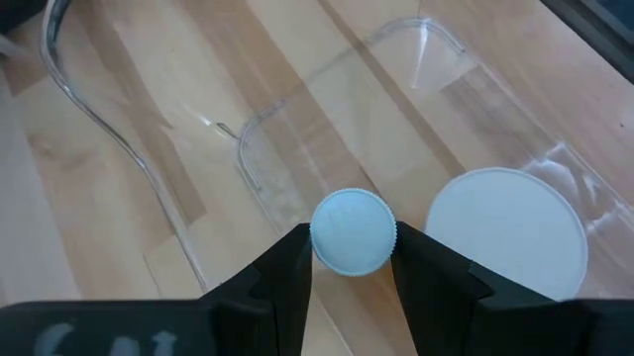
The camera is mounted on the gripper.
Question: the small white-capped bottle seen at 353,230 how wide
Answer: 1.0 in

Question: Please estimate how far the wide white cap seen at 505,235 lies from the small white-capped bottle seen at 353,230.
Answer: 3.2 in

